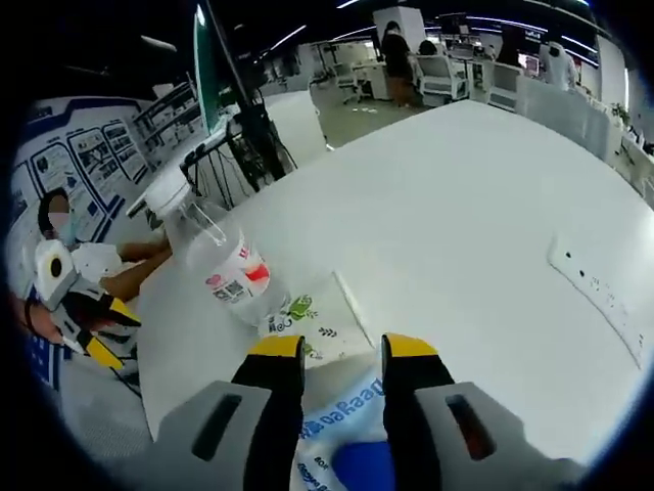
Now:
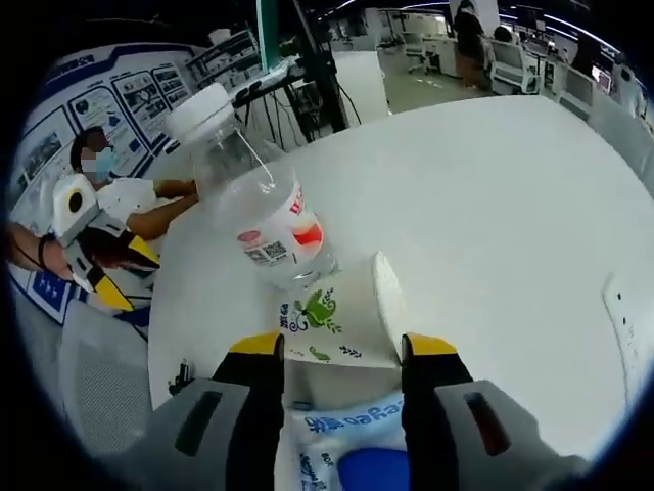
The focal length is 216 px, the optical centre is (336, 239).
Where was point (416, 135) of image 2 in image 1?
[344, 171]
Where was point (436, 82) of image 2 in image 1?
[370, 108]
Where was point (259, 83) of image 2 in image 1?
[203, 145]
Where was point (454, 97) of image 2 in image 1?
[387, 121]
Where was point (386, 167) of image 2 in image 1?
[320, 205]
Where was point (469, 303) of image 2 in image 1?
[406, 302]
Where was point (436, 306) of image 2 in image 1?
[378, 311]
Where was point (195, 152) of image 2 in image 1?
[167, 222]
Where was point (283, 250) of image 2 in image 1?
[240, 287]
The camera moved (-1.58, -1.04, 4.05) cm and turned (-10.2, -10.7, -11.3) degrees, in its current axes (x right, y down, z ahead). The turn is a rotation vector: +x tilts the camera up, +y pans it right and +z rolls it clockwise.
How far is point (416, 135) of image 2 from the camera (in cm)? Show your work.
Match in image 1: (344, 171)
Lens distortion: too large to triangulate
Depth by eye ≈ 30.3 cm
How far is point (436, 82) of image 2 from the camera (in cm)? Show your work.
Match in image 1: (370, 108)
Lens distortion: too large to triangulate
Depth by eye ≈ 239.6 cm
